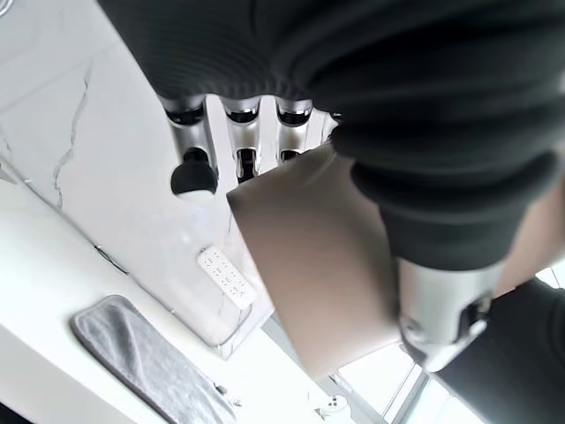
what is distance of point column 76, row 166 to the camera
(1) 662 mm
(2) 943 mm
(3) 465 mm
1
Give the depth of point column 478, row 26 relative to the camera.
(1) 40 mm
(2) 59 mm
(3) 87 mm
1
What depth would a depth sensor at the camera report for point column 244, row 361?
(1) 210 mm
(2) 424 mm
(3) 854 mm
3
